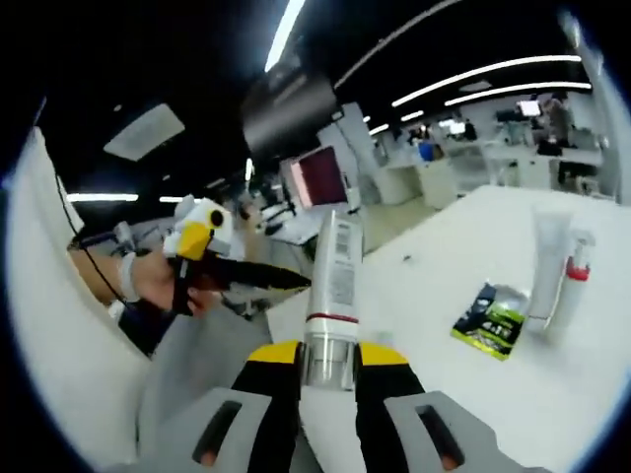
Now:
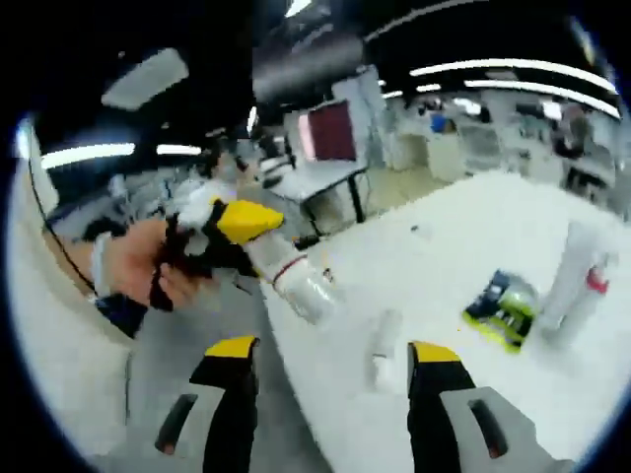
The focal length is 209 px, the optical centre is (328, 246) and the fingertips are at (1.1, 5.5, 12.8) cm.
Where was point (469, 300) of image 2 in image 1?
[457, 316]
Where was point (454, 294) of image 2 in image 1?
[443, 311]
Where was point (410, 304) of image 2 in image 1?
[403, 326]
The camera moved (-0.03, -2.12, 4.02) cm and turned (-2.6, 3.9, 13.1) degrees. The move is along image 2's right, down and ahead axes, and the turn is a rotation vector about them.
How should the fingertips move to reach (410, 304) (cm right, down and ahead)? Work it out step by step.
Same point in image 1: (403, 326)
Lens distortion: small
With the camera's turn undone = (403, 326) rotated by (2.6, -3.9, -13.1) degrees = (401, 297)
Shift in x = 401 − 410 = -9 px, too small to triangulate
Depth by eye ≈ 33.3 cm
Right of the camera ≈ 14.1 cm
Down from the camera ≈ 10.0 cm
From the fingertips = (right, down, depth) − fingertips = (14.1, 10.0, 33.3) − (1.1, 5.5, 12.8) = (13.0, 4.5, 20.5) cm
Between the fingers? no
